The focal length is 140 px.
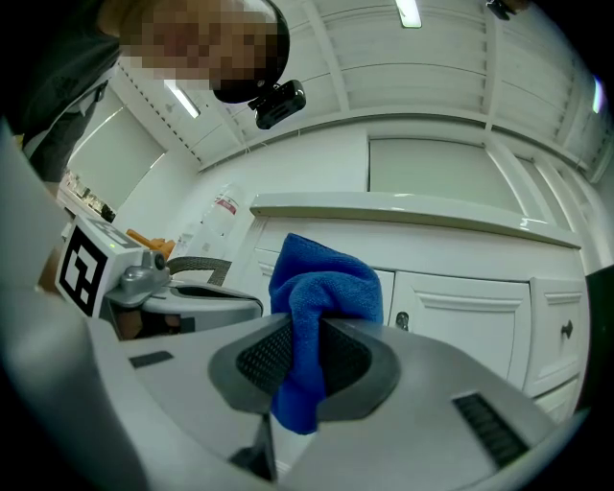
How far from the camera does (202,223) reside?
40.03 inches

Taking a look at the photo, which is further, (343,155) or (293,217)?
(343,155)

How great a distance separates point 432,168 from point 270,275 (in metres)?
1.653

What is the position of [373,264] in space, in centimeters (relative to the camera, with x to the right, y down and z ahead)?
(10.9, 3.6, 22.6)

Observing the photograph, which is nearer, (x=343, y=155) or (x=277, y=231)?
(x=277, y=231)

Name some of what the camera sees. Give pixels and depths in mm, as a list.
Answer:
- cloth [317,312]: 94 mm

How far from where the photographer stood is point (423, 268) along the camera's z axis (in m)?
0.194

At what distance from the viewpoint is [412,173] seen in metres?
1.085

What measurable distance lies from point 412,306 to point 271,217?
0.347 meters

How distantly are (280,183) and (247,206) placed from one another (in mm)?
403

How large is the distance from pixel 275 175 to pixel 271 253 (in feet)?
4.740

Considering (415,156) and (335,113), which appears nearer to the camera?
(415,156)

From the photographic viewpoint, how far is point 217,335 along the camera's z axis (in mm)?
61

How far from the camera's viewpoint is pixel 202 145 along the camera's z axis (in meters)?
2.523

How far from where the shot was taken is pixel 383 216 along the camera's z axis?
9.70 inches

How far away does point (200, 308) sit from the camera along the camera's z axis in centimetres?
9.5

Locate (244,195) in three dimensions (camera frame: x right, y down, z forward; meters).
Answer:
(-0.603, -0.452, 1.280)

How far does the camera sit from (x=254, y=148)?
92.19 inches
